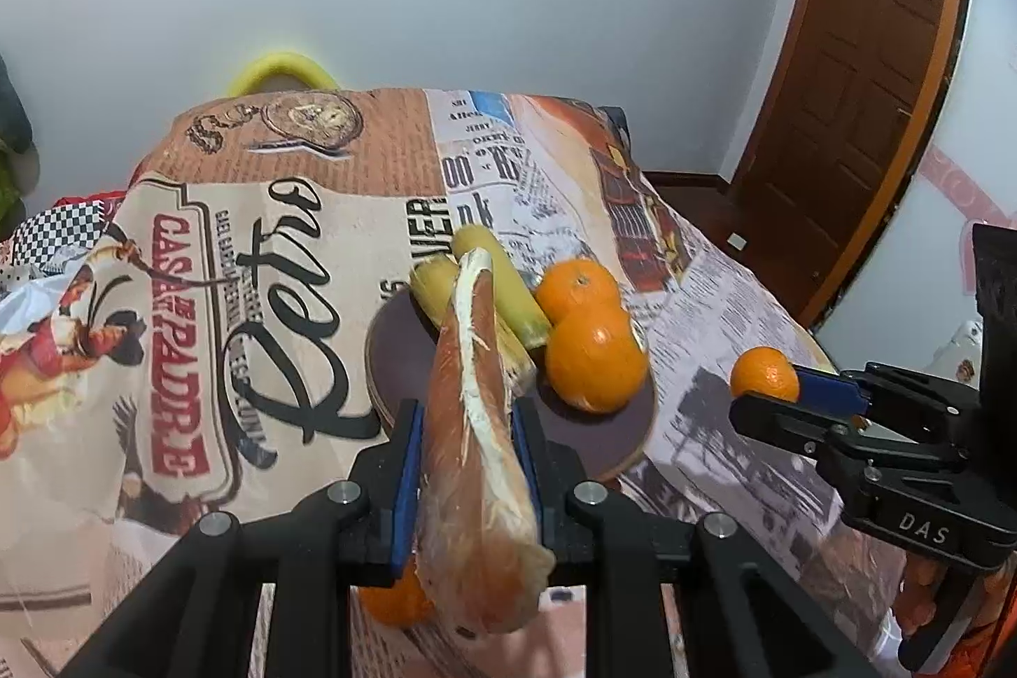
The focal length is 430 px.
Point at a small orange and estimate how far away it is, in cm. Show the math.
Pixel: (595, 353)
Opposite edges: (559, 396), (633, 323)
Apparent span = √((633 − 559)² + (396 − 323)²) = 104 px
Actual span ≈ 6.1 cm
Depth = focal length × actual span ÷ apparent span = 430 × 6.1 ÷ 104 = 25.2 cm
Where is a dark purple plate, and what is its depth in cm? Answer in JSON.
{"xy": [400, 344], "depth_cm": 27.5}
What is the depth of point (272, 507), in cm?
19.5
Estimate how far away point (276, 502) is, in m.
0.20
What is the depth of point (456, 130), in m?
0.52
